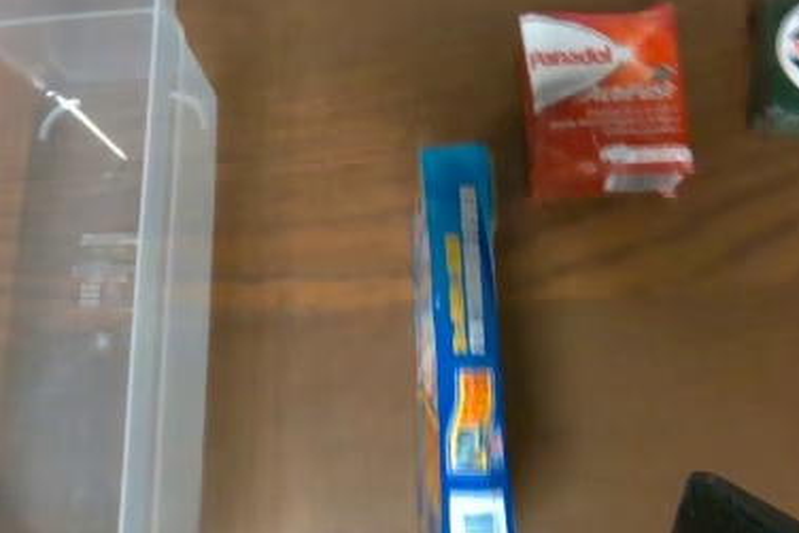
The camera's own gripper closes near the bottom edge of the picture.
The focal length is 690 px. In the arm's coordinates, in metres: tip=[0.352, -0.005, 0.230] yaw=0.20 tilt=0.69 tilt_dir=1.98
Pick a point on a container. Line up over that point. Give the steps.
Container: at (20, 362)
Going straight down, the gripper lands at: (414, 470)
Offset right in the picture ~ -0.210 m
Offset up in the picture ~ 0.052 m
Picture right, in the arm's axes = (cos(yaw), sin(yaw)) = (cos(0.20), sin(0.20)) = (0.980, 0.199)
Picture up, in the arm's axes = (-sin(yaw), cos(yaw)) = (-0.199, 0.980)
Move = offset right * picture right + offset up * picture up = -0.210 * (0.980, 0.199) + 0.052 * (-0.199, 0.980) = (-0.216, 0.009) m
Target = tip + move = (0.352, -0.005) + (-0.216, 0.009) = (0.136, 0.004) m
Distance to move = sqrt((-0.216)**2 + 0.009**2) = 0.216 m
Lined up to begin with (within 0.02 m)? 0.216 >= 0.02, so no
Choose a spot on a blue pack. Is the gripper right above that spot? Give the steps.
Blue pack: at (468, 529)
Going straight down, the gripper lands at: (414, 470)
Offset right in the picture ~ 0.021 m
Offset up in the picture ~ -0.016 m
Picture right, in the arm's axes = (cos(yaw), sin(yaw)) = (cos(0.20), sin(0.20)) = (0.980, 0.199)
Picture up, in the arm's axes = (-sin(yaw), cos(yaw)) = (-0.199, 0.980)
Move = offset right * picture right + offset up * picture up = 0.021 * (0.980, 0.199) + (-0.016) * (-0.199, 0.980) = (0.024, -0.012) m
Target = tip + move = (0.352, -0.005) + (0.024, -0.012) = (0.376, -0.017) m
Distance to move = sqrt(0.024**2 + (-0.012)**2) = 0.027 m
Lined up (within 0.02 m)? 0.027 >= 0.02, so no
